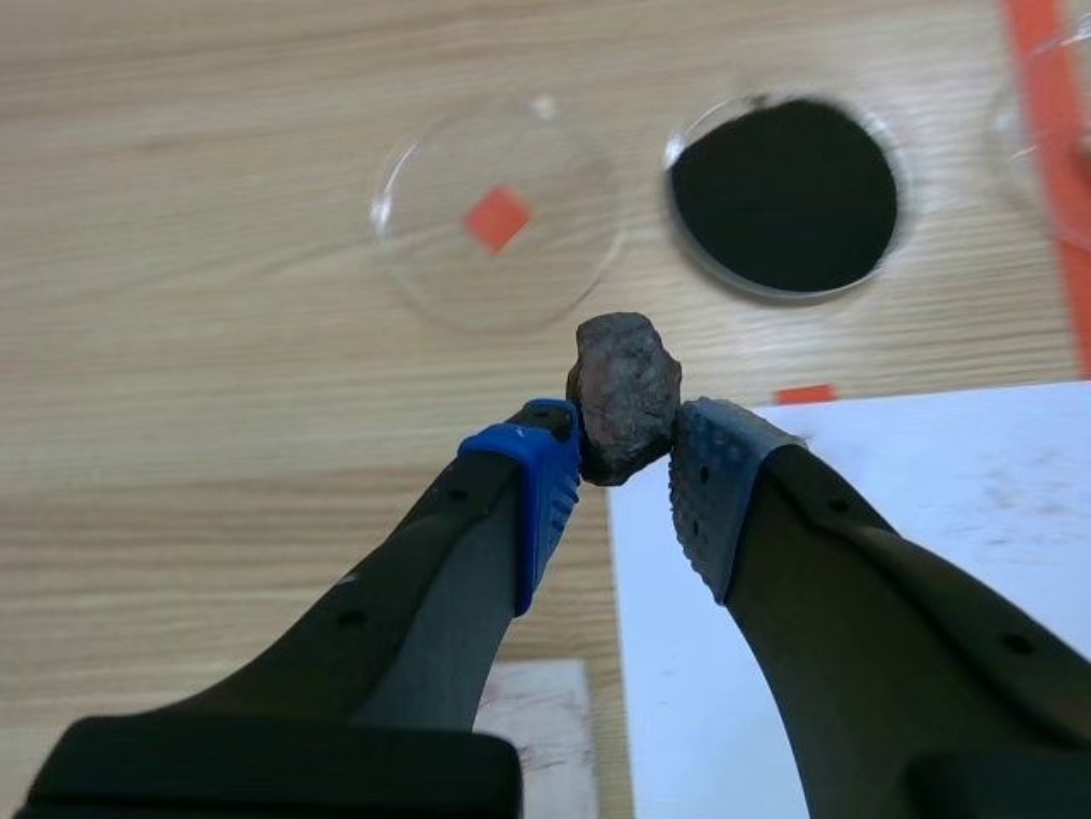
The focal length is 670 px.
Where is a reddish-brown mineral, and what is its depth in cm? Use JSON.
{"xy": [624, 398], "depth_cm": 12.8}
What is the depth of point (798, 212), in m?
0.230
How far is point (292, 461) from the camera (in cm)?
23.2
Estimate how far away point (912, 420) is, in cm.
21.9
